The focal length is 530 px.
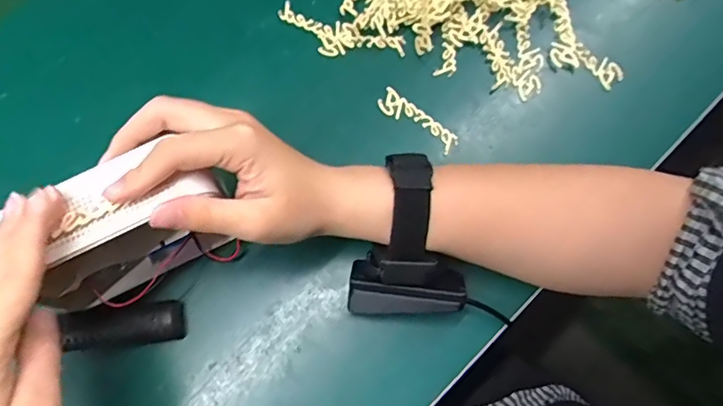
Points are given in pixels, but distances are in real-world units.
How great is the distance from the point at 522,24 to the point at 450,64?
2.52 inches

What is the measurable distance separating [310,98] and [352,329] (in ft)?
0.573

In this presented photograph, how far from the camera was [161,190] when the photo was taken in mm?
269

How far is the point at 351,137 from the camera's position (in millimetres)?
388

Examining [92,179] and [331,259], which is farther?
[331,259]

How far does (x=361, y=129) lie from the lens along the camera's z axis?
15.30 inches

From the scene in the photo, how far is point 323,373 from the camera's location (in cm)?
33.5

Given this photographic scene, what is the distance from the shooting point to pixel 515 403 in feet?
1.469

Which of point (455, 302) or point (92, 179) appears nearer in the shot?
point (92, 179)

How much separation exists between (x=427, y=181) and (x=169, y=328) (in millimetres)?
187

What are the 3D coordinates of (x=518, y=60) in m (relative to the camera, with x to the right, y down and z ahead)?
(0.116, -0.106, 0.404)

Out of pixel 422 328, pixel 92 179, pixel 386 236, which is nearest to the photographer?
pixel 92 179

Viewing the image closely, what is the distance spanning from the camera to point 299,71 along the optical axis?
1.328 ft

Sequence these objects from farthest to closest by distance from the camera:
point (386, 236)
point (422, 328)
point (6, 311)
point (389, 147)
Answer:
1. point (389, 147)
2. point (422, 328)
3. point (386, 236)
4. point (6, 311)

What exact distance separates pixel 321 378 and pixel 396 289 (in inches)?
3.13

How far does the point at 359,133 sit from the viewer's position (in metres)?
0.388

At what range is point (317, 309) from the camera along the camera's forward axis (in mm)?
348

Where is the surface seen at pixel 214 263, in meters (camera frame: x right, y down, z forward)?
(-0.100, 0.041, 0.353)

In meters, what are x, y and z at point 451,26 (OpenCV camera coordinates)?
(0.068, -0.133, 0.408)

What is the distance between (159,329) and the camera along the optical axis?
12.90 inches

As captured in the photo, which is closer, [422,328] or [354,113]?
[422,328]

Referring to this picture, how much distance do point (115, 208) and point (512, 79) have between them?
0.288 m

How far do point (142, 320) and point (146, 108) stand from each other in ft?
0.461
